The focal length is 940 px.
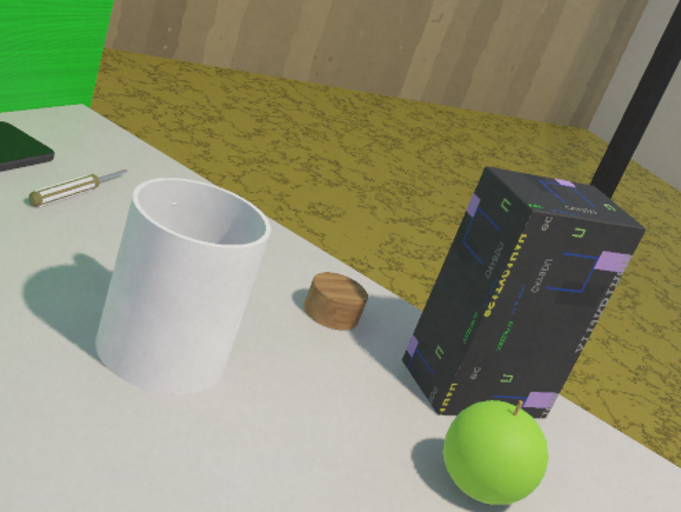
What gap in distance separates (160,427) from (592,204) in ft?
1.05

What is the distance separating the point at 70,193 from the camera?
29.71 inches

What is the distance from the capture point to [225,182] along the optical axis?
105.11 inches

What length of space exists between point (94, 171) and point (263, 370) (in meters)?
0.29

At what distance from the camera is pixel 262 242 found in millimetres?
560

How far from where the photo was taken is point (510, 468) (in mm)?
555

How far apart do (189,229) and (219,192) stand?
34 mm

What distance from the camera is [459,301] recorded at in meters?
0.65

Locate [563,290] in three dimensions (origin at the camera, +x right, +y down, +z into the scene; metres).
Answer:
(0.151, 0.023, 0.636)

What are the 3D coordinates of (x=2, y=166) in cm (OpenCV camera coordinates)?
(-27.4, -7.3, 75.7)

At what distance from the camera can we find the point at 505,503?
0.57 m

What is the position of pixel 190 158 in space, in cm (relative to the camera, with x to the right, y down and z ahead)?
(-43.9, -28.7, 274.5)

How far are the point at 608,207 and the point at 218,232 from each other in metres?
0.27

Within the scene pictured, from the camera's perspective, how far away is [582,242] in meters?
0.62

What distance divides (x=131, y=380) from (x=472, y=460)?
212 millimetres

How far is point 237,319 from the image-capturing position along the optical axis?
1.917ft

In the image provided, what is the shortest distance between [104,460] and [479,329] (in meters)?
0.26

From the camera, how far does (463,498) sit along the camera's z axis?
1.919 ft

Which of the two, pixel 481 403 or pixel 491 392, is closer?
pixel 481 403
